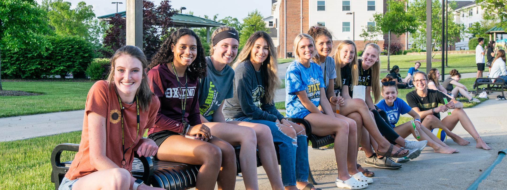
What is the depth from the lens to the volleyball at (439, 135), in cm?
650.4
